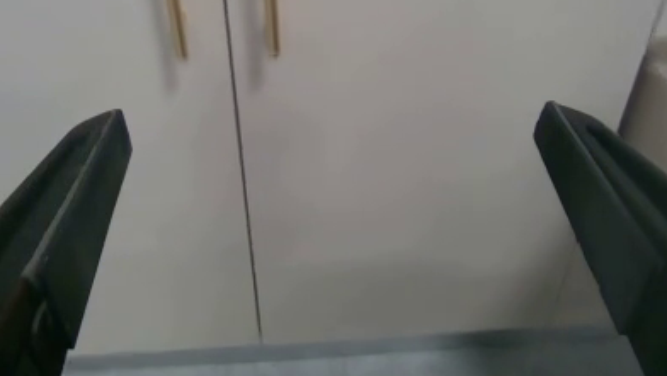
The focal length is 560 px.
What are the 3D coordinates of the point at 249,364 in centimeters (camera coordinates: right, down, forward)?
(-13.1, 26.8, 85.6)

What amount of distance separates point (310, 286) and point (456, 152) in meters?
0.25

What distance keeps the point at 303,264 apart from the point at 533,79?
33.0cm

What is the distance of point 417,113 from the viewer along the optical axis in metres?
0.56

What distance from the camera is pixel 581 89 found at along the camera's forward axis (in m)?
0.57

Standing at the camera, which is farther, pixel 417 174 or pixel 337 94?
pixel 417 174

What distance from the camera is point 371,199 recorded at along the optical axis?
0.63 meters

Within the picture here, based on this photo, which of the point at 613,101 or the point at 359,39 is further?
the point at 613,101

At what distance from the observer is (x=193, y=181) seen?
0.58 meters

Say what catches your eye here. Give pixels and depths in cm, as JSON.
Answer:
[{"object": "cabinet doors", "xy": [433, 94], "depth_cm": 55.2}]

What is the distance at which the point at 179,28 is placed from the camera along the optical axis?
44.3cm

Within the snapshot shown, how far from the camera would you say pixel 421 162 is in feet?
1.98

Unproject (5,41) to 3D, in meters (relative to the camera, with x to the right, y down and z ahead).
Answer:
(-0.286, -0.127, 0.457)

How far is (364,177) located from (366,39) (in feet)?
0.53

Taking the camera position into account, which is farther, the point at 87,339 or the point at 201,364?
the point at 201,364

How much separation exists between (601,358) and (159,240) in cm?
68.8

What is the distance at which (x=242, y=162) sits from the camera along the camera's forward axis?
573mm

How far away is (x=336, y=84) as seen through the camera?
1.737ft
